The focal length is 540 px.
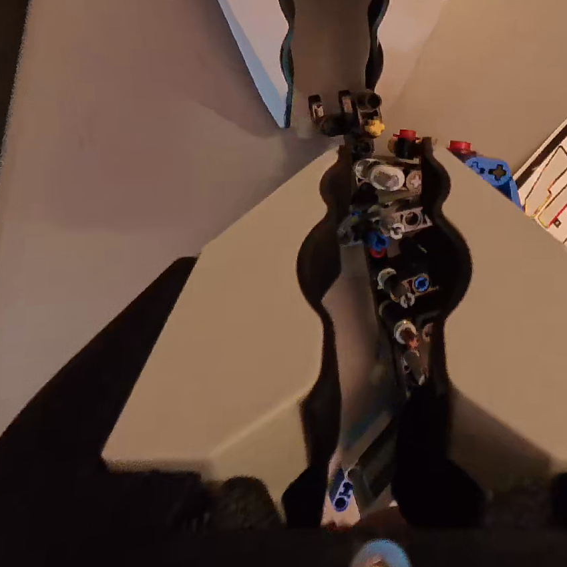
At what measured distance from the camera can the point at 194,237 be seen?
0.226 meters

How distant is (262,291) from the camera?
90mm

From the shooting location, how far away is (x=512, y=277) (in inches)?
3.33

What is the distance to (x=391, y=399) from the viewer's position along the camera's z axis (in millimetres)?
244

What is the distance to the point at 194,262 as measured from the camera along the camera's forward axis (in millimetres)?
97

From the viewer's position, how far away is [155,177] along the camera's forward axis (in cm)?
22.0
